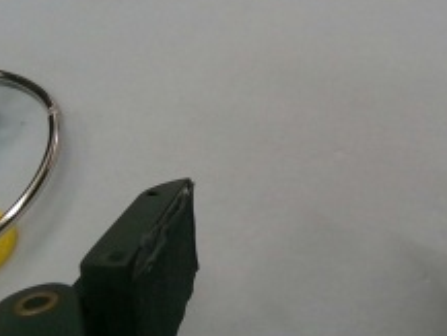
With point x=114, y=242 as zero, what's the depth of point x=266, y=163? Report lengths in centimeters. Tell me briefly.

With point x=114, y=242 set to zero depth, point x=266, y=163 sits at 7 cm.

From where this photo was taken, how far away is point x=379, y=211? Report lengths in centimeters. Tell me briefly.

The range from the camera to point x=379, y=211 is 12 cm.

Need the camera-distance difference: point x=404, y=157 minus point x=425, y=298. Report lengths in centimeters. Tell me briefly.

The extra depth of point x=404, y=157 over point x=425, y=298 is 2 cm.

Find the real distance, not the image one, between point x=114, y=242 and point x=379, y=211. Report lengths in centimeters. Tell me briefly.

A string stretched from point x=114, y=242 to point x=379, y=211 would measure 8 cm.

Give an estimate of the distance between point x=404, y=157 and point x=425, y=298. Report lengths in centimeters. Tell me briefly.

Point x=425, y=298 lies at a distance from point x=404, y=157 of about 4 cm.

